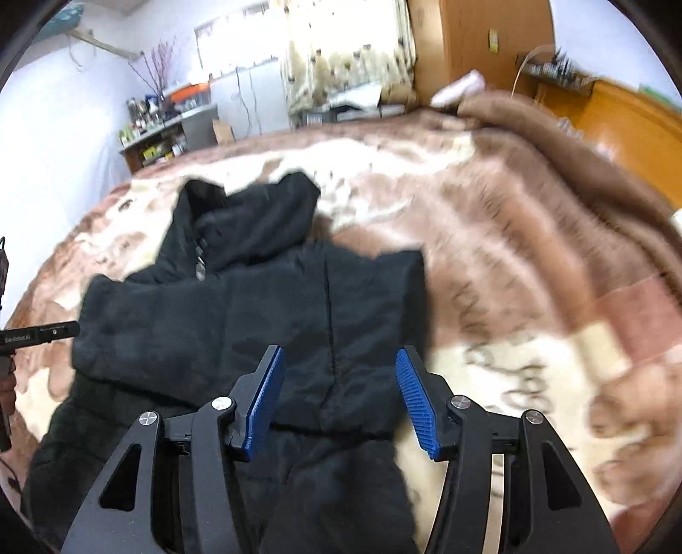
What's the range from the camera to the spot at column 448, row 388?
Answer:
8 centimetres
From the camera's point of view, which is nearer: the spot at column 226, row 373 or the spot at column 301, row 173?
Answer:
The spot at column 226, row 373
What is the distance between the camera and the spot at column 252, row 98?
Answer:
147 centimetres
Hey, which is nearer the camera, the spot at column 336, row 78 or the spot at column 461, row 180?
Answer:
The spot at column 461, row 180
Could you check if the spot at column 495, row 423 is closer to the camera than 4 centimetres? (yes/no)
Answer:
No
